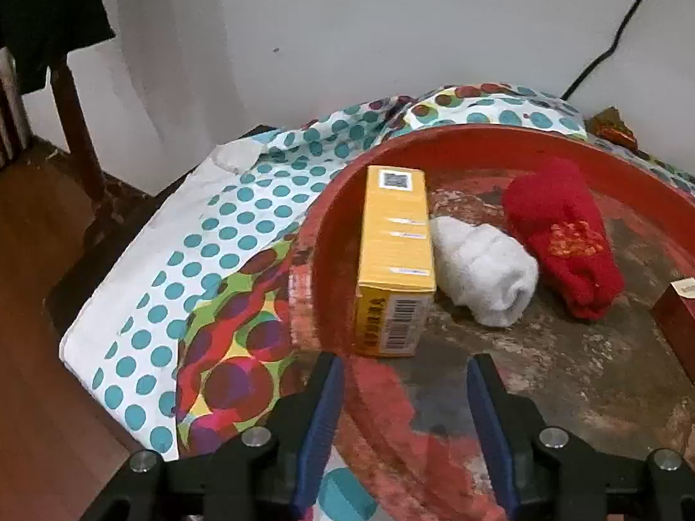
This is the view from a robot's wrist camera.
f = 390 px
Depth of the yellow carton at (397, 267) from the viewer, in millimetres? 157 mm or so.
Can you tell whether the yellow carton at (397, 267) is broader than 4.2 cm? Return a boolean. False
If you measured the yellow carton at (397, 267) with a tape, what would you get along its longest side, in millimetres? 97 mm.
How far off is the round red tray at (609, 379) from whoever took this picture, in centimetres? Approximately 18.5 cm.
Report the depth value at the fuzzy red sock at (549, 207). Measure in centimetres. The depth is 22.2 cm.
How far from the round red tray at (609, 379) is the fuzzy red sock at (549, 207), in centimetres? roughly 10.7 cm
